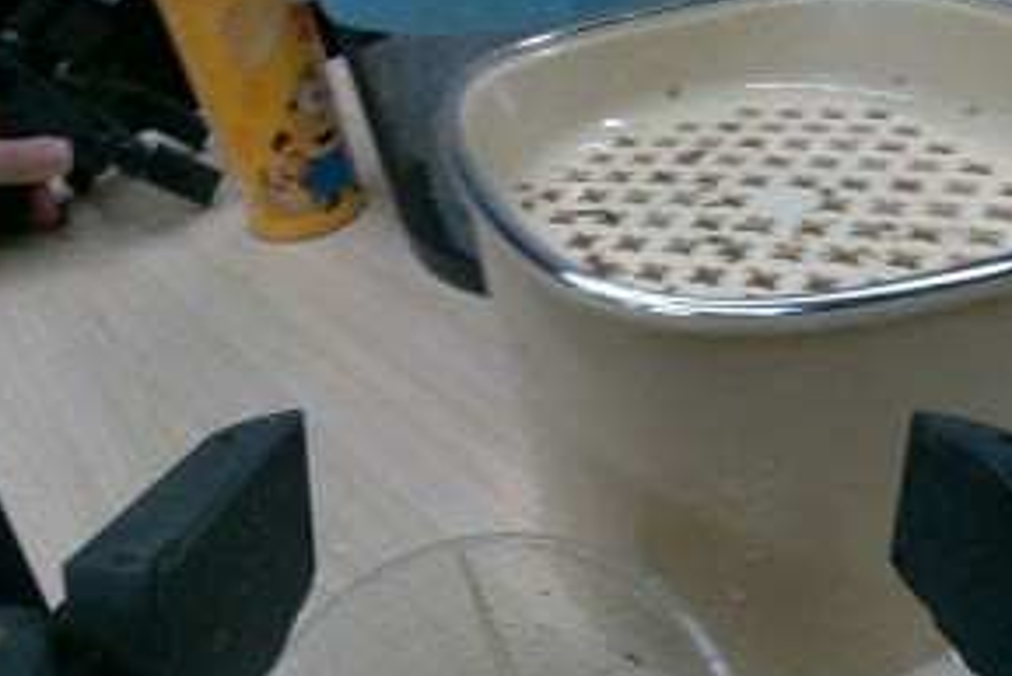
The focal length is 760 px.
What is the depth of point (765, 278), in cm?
15.5
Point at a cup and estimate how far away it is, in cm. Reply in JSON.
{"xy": [537, 600], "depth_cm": 13.6}
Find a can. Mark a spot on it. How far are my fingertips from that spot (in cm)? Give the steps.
Where the fingertips would meet: at (594, 457), depth ~ 11.2 cm
Can: at (243, 29), depth ~ 33.8 cm
Ahead = object depth - fingertip depth = 33.8 - 11.2 = 22.6 cm
Right of the fingertips ~ -13.9 cm
Down from the fingertips ~ -17.5 cm
Total distance = sqrt(ahead**2 + right**2 + down**2) = sqrt(22.6**2 + (-13.9)**2 + (-17.5)**2) = 31.8 cm
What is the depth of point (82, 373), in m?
0.335
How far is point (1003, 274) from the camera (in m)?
0.103
